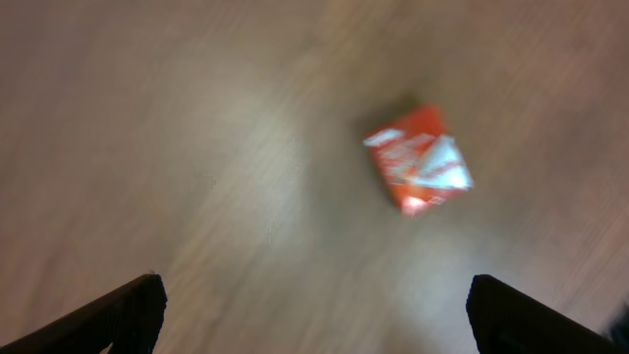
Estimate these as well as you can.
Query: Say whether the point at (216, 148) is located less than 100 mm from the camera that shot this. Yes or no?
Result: no
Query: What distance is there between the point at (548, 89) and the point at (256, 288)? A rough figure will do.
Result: 359 mm
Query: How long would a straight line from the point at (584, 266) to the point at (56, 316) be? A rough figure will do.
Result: 568 mm
